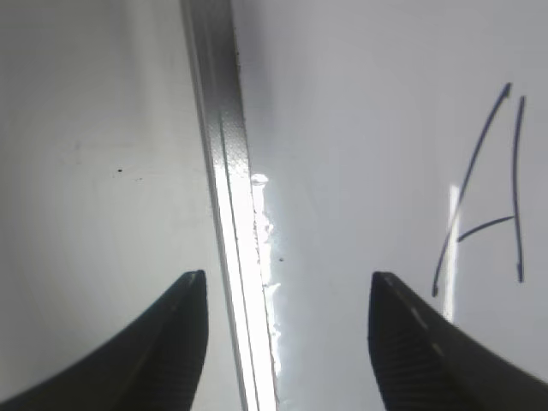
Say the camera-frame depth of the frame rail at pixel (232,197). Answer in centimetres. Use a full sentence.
The frame rail at pixel (232,197) has a depth from the camera of 20.3 centimetres.
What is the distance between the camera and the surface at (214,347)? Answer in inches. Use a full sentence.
The camera sees the surface at (214,347) at a depth of 9.2 inches.
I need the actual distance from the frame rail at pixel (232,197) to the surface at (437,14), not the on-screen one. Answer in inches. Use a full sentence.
Measured point to point, the frame rail at pixel (232,197) and the surface at (437,14) are 5.0 inches apart.
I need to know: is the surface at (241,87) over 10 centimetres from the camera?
Yes.
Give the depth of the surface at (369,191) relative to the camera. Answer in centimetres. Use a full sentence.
The surface at (369,191) appears at a camera distance of 21.9 centimetres.
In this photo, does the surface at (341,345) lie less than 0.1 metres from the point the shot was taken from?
No.
